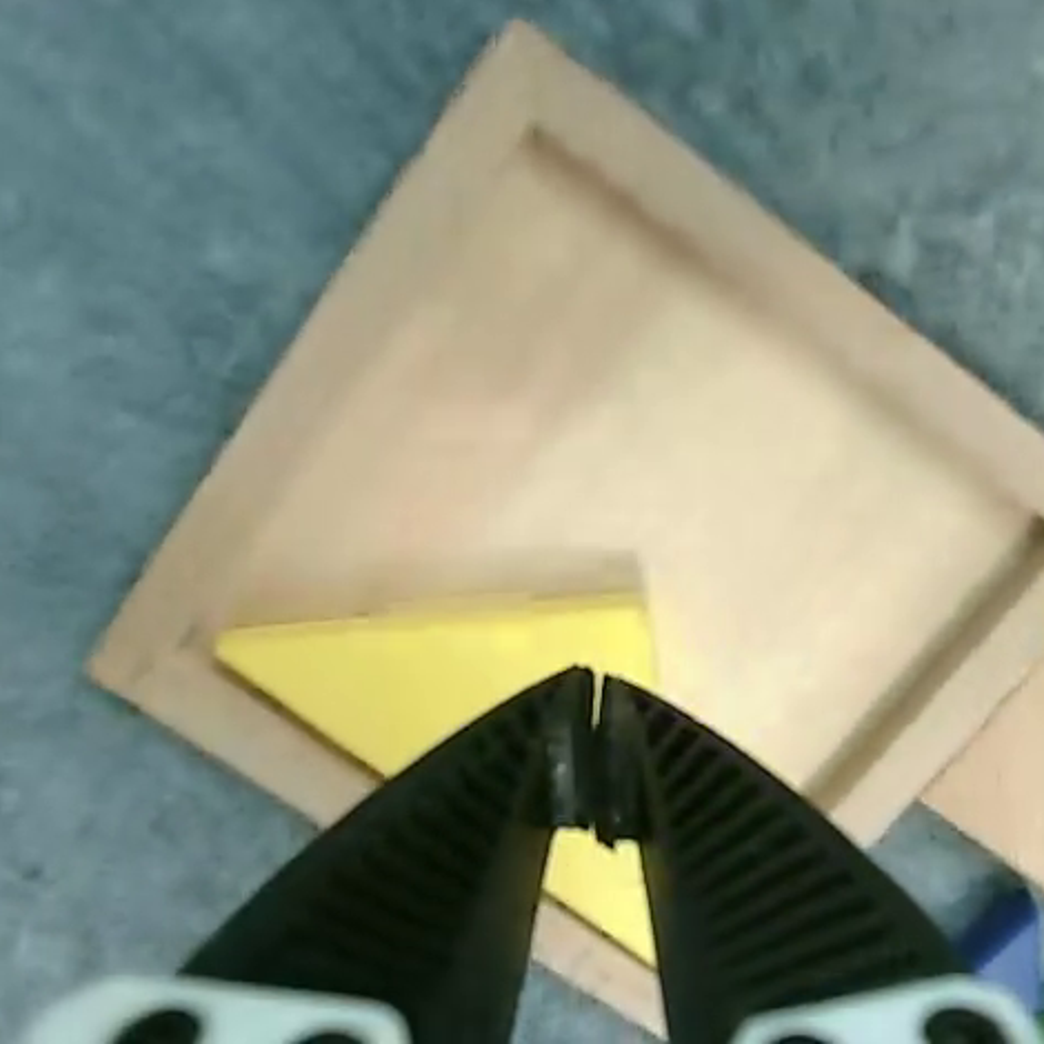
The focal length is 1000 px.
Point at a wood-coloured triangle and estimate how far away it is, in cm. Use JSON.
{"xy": [1016, 780], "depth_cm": 16.5}
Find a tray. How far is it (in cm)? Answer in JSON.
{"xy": [596, 378], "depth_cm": 15.6}
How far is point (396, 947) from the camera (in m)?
0.08
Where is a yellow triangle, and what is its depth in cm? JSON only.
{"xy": [405, 674], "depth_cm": 16.2}
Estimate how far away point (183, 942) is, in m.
0.18
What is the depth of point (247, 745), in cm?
16.3
